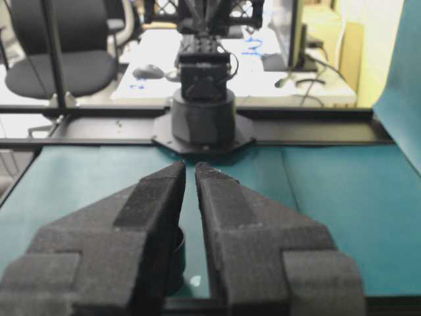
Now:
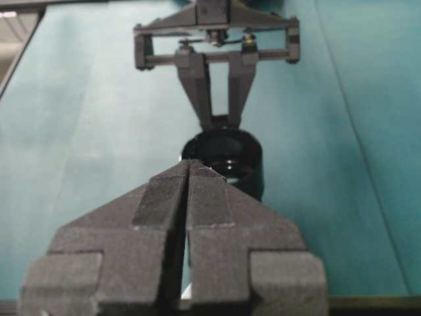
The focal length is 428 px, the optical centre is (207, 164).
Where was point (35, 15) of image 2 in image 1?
[30, 154]
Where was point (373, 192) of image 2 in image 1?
out of view
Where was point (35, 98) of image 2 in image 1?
[20, 227]
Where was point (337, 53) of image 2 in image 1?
[304, 203]
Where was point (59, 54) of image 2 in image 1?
[49, 189]
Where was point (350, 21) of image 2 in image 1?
[314, 176]
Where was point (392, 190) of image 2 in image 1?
out of view
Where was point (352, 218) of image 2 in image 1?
out of view
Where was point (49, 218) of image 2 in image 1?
out of view
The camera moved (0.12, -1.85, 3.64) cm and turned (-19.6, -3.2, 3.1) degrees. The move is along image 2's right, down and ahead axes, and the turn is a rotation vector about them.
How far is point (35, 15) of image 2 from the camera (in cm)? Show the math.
In image 1: (30, 154)
Lens distortion: small
Without the rotation = (30, 154) rotated by (19.6, 3.2, -3.1) degrees = (43, 12)
Shift in x = 43 - 35 = 8 px, too small to triangulate
Depth ≈ 71.4 cm
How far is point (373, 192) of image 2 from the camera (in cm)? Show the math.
In image 1: out of view, so can't triangulate
Depth ≈ 43.1 cm
